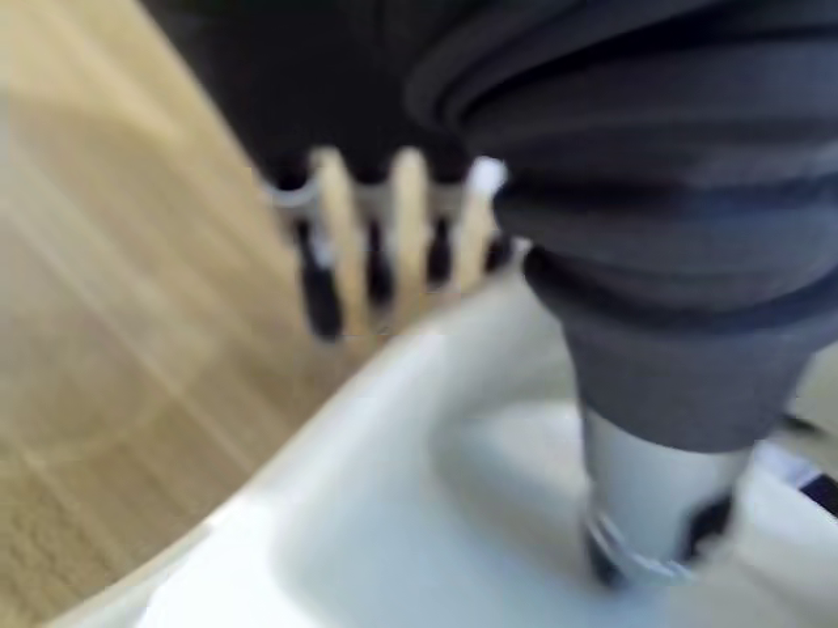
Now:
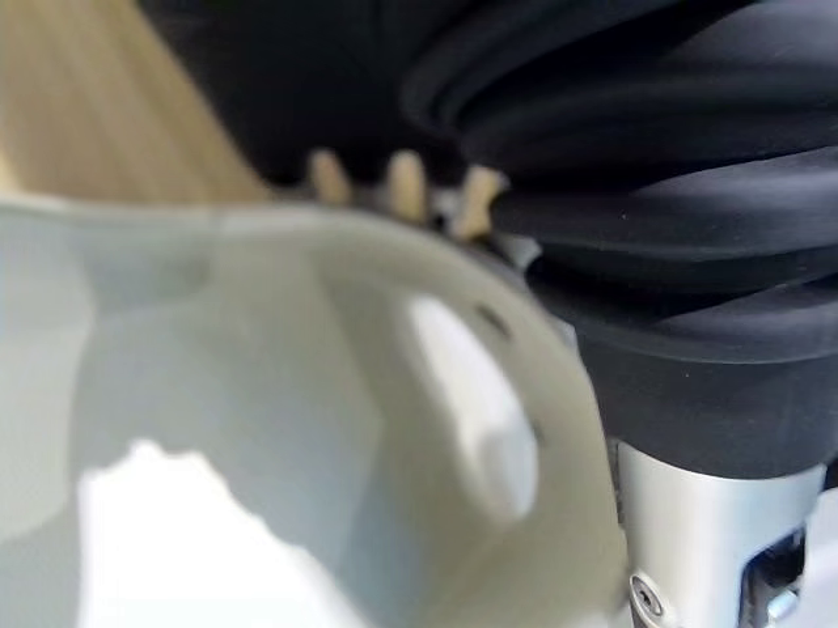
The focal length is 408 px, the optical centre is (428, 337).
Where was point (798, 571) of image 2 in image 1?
on the gripper
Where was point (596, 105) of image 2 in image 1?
on the gripper
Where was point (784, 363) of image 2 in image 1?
on the gripper
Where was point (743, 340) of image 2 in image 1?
on the gripper
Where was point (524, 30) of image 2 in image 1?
on the gripper
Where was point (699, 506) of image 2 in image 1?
moved
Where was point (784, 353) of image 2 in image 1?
on the gripper
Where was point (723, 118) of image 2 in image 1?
on the gripper
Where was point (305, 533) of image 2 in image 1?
out of view
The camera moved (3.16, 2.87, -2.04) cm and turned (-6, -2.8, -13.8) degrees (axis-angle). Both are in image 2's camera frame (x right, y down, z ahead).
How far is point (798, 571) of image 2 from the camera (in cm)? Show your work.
In image 1: it moves with the camera, so can't triangulate
Depth by eye: about 8.1 cm
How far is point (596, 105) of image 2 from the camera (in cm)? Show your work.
In image 1: it moves with the camera, so can't triangulate
Depth by eye: about 5.4 cm
